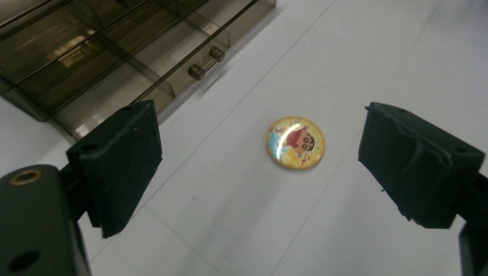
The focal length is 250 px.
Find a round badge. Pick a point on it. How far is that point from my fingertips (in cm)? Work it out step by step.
Where the fingertips would meet: at (255, 127), depth: about 10.8 cm
Round badge: at (295, 140), depth: about 18.5 cm
Ahead = object depth - fingertip depth = 18.5 - 10.8 = 7.7 cm
Right of the fingertips: about 3.3 cm
Down from the fingertips: about 0.7 cm
Distance = sqrt(ahead^2 + right^2 + down^2) = sqrt(7.7^2 + 3.3^2 + 0.7^2) = 8.4 cm
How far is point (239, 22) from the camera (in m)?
0.22
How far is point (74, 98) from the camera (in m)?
0.20
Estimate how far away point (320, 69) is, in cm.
22.5
